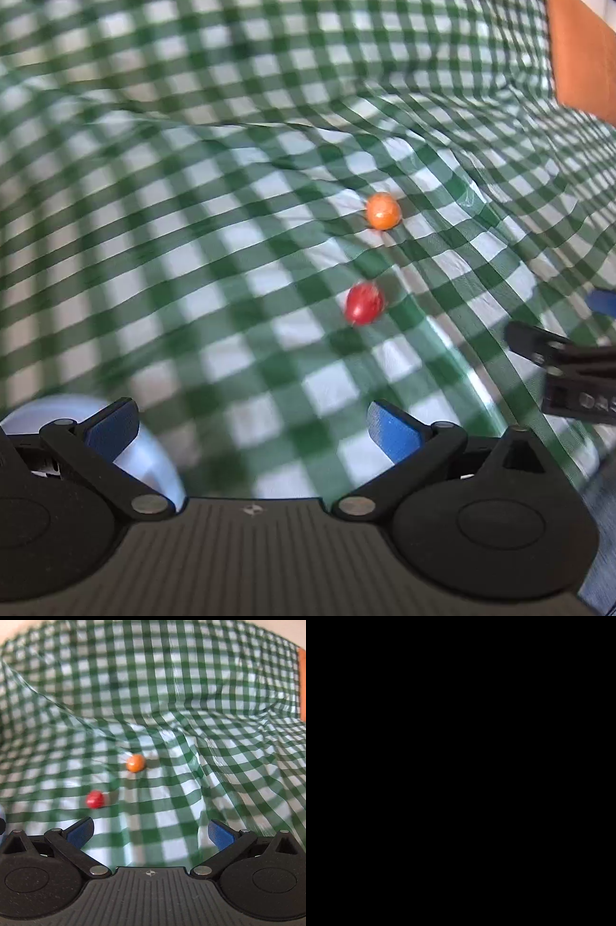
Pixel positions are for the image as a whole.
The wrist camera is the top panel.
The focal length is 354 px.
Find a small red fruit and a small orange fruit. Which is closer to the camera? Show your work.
Small red fruit: at (364, 304), depth ≈ 26.8 cm
Small orange fruit: at (383, 211), depth ≈ 32.1 cm
Depths: 26.8 < 32.1
Answer: small red fruit
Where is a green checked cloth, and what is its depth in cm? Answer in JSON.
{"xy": [171, 213], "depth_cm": 36.7}
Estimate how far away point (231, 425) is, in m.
0.241
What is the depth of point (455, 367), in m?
0.245
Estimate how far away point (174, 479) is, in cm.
20.0
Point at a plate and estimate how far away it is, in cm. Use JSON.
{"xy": [152, 464], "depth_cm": 20.5}
